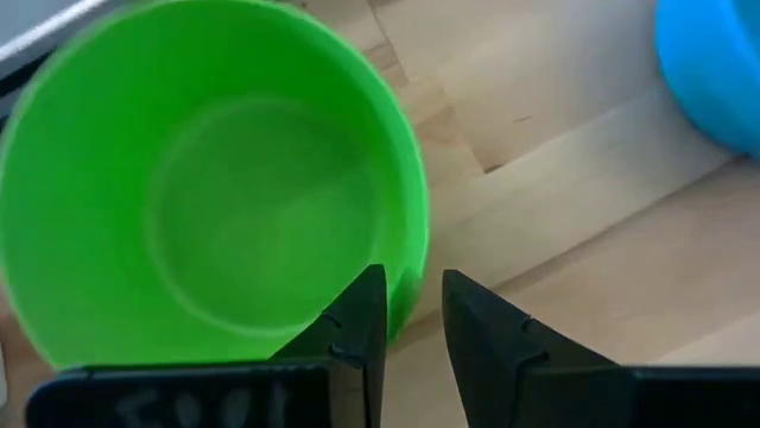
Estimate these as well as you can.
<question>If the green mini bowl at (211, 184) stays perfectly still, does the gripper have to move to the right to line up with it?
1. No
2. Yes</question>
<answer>1</answer>
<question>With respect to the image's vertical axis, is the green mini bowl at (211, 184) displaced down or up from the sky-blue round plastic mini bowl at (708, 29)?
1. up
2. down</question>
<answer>2</answer>
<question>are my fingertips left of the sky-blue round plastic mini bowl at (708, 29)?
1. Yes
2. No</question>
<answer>1</answer>
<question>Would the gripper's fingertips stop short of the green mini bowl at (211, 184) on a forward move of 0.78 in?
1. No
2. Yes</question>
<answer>2</answer>
